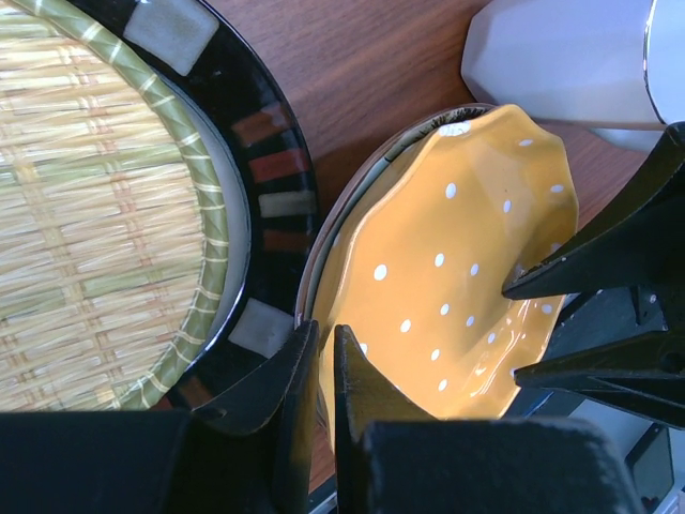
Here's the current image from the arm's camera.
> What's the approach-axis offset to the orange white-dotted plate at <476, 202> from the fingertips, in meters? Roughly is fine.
0.08 m
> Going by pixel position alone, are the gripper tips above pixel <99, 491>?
yes
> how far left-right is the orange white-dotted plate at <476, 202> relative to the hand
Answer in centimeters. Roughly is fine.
right: 7 cm
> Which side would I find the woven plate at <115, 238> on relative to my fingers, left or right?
left
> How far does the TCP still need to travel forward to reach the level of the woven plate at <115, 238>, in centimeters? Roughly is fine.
3 cm
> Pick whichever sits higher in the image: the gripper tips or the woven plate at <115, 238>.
the woven plate at <115, 238>
